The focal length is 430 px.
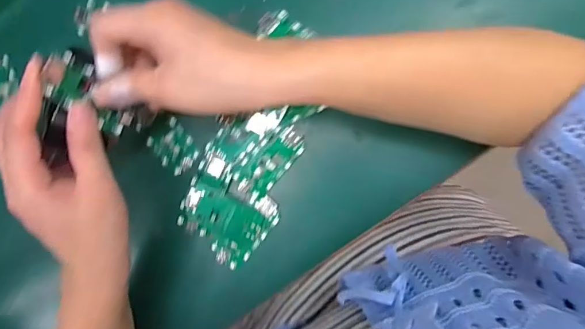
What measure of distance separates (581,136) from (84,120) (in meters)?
0.27

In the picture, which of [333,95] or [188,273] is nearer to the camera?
[333,95]

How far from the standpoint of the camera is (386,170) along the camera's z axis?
0.35m

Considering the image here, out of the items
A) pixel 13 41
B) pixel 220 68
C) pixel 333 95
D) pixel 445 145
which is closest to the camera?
pixel 220 68

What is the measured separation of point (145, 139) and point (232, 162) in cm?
7.9

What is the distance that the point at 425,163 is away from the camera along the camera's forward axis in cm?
34.7

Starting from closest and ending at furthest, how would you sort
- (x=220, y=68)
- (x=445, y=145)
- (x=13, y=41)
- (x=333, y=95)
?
1. (x=220, y=68)
2. (x=333, y=95)
3. (x=445, y=145)
4. (x=13, y=41)

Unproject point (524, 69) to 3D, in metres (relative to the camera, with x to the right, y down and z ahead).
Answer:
(0.130, -0.055, 0.253)

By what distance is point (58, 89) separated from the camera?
243mm

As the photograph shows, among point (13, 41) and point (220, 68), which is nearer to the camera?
point (220, 68)

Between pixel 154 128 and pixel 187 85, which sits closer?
pixel 187 85

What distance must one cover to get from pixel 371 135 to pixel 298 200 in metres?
0.08

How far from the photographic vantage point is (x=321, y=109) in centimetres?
34.4

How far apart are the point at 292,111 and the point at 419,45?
12.2 cm

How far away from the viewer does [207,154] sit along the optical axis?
1.137ft

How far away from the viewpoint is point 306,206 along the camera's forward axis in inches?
13.76

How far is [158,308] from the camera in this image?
0.35 meters

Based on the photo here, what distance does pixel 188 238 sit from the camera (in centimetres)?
35.3

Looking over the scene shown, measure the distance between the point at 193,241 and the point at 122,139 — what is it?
10.5 centimetres

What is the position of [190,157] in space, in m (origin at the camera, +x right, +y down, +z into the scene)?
(-0.086, -0.006, 0.351)

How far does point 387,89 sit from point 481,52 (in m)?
0.06

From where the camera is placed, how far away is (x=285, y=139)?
13.47 inches

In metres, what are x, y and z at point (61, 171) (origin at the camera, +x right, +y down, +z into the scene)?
(-0.139, 0.004, 0.243)
